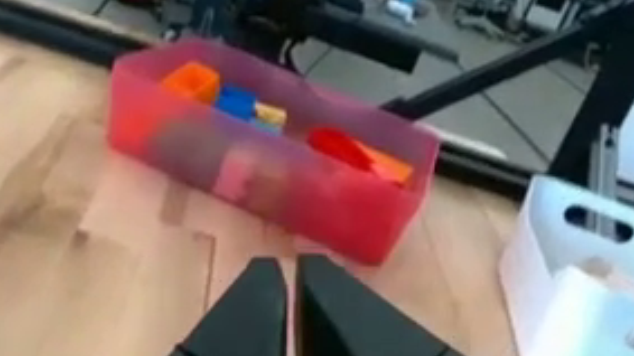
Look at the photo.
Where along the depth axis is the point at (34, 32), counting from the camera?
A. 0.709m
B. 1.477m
A. 0.709m
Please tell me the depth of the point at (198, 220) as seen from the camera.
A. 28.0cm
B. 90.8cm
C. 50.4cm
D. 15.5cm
C. 50.4cm
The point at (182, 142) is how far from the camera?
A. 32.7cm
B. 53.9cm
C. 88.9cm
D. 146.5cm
B. 53.9cm
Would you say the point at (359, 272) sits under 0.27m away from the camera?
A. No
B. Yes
A. No
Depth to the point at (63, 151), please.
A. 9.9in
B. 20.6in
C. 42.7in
B. 20.6in
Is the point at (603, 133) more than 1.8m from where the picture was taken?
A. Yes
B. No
B. No
